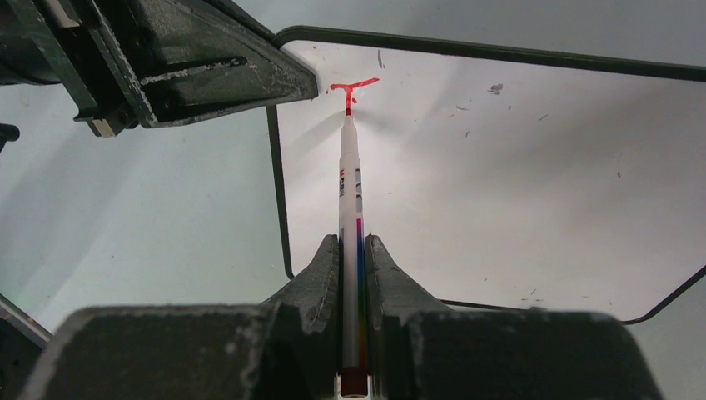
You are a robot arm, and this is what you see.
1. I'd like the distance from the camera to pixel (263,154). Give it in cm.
33.9 centimeters.
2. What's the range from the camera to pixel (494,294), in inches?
11.2 inches.
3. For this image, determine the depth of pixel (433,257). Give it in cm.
26.8 centimeters.
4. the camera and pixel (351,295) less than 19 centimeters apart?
Yes.
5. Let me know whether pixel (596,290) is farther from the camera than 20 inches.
No.
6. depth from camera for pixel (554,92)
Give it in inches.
6.9 inches.
